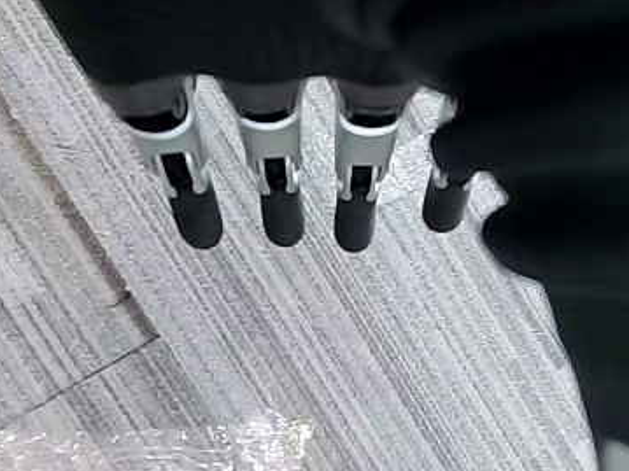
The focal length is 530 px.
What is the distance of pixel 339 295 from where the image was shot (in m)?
0.570

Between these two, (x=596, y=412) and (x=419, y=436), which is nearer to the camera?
(x=596, y=412)

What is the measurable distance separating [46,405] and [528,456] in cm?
52.1

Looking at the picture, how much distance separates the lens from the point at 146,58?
8.6 cm

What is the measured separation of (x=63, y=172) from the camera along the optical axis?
523 millimetres

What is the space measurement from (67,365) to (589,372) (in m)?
0.508

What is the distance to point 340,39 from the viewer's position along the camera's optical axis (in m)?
0.078

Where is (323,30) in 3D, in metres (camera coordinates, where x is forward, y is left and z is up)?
(0.075, -0.001, 0.027)

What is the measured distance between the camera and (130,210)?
0.533 meters

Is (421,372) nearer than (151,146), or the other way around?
(151,146)

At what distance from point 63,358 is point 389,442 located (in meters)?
0.341

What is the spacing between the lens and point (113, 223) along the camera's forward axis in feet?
1.724

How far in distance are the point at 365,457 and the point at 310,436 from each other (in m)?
0.065

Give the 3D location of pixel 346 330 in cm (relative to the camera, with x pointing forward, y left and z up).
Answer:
(56.4, -3.4, -10.3)

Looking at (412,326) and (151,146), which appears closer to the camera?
(151,146)

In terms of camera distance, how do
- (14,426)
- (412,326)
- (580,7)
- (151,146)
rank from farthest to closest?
(412,326) → (14,426) → (151,146) → (580,7)

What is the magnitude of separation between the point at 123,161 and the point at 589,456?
0.625 m

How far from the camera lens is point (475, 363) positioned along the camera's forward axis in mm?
595

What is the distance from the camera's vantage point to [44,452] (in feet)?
1.519

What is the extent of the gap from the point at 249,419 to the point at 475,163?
497 mm

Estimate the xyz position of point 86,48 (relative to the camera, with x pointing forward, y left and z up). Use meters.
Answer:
(0.088, 0.035, 0.028)

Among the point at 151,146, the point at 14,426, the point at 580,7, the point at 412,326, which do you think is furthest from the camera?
the point at 412,326

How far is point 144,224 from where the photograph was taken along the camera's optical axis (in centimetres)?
53.4
